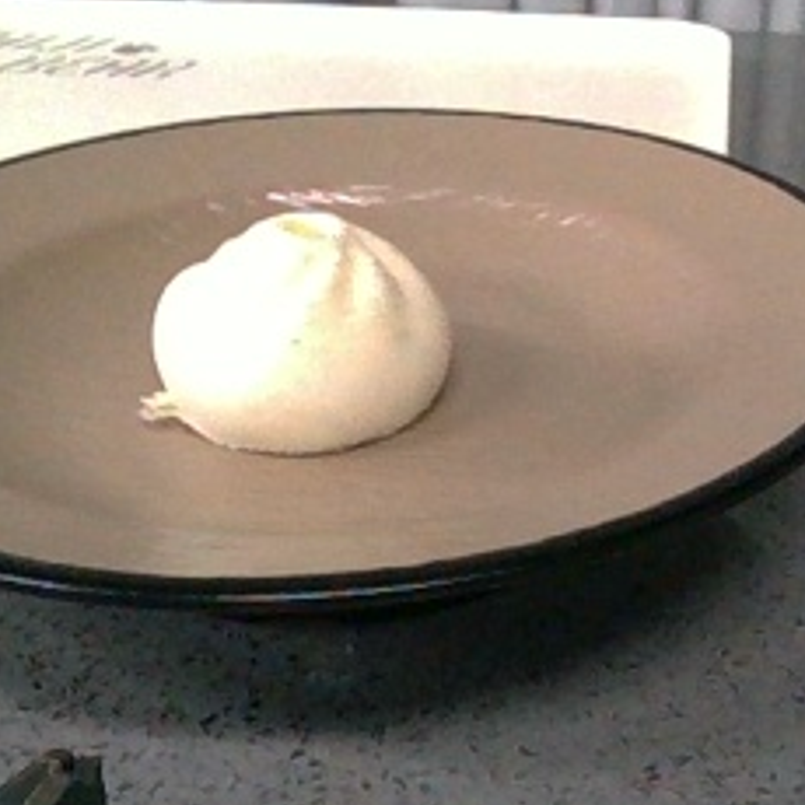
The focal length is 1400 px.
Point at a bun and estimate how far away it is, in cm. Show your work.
Location: (306, 334)
Opposite edges: (156, 320), (449, 348)
Span in pixels = √((449 - 156)² + (348 - 320)²) = 294 px
True span ≈ 5.8 cm
Distance from the camera = focal length × true span / span in pixels = 1400 × 5.8 / 294 = 27.6 cm
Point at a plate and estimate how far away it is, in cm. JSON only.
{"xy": [561, 288], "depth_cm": 32.9}
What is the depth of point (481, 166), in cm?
35.7
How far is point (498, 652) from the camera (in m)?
0.25
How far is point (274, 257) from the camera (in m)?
0.26
